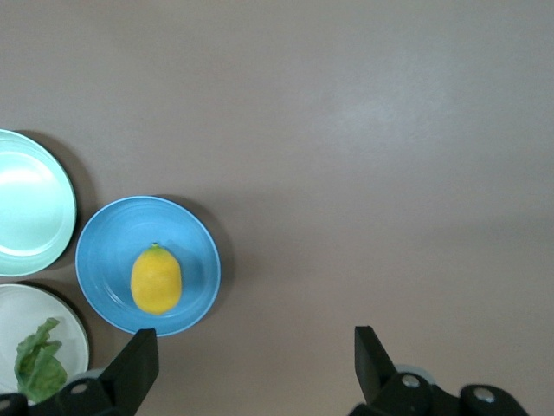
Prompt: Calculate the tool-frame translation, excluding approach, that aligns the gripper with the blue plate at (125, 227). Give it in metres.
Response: 0.198 meters left, 0.000 meters up

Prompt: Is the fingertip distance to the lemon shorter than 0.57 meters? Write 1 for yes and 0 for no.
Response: 1

